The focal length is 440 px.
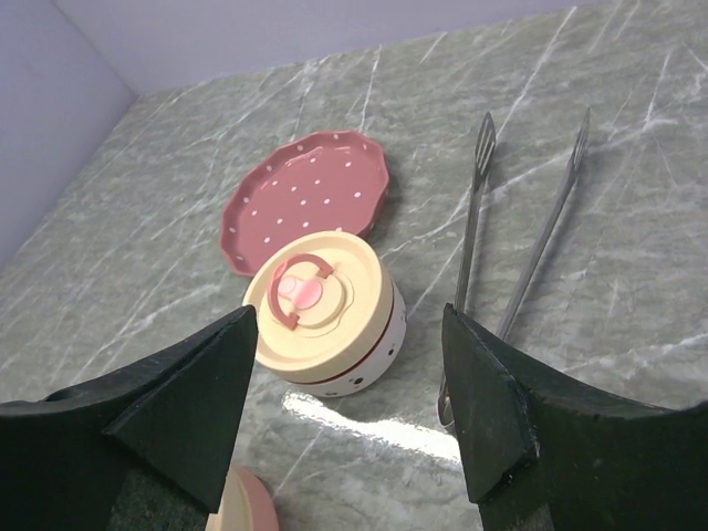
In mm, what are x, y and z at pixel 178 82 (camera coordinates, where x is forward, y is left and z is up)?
(808, 343, 337)

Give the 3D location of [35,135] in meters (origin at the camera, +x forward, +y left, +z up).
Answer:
(0.734, 0.556, 0.217)

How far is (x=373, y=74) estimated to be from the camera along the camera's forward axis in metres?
0.563

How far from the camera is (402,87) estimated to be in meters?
0.523

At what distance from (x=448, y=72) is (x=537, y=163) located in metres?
0.187

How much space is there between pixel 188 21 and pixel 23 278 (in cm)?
46.6

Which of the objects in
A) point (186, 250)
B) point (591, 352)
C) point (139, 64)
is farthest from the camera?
point (139, 64)

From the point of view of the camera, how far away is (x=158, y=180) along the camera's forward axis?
0.633 metres

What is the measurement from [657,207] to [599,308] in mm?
94

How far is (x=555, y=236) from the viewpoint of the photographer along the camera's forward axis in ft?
1.108

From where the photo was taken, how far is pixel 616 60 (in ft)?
1.356

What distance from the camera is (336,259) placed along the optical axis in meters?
0.333

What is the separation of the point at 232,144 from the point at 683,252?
0.531 m

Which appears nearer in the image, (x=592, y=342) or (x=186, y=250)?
(x=592, y=342)

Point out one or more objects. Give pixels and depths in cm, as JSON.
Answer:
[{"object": "pink plate", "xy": [304, 199], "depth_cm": 46.3}, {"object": "lunch box", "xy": [333, 333], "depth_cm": 29.6}]

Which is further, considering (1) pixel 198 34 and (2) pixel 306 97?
(1) pixel 198 34

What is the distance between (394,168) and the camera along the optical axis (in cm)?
45.1

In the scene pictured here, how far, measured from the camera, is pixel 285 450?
32.8 centimetres
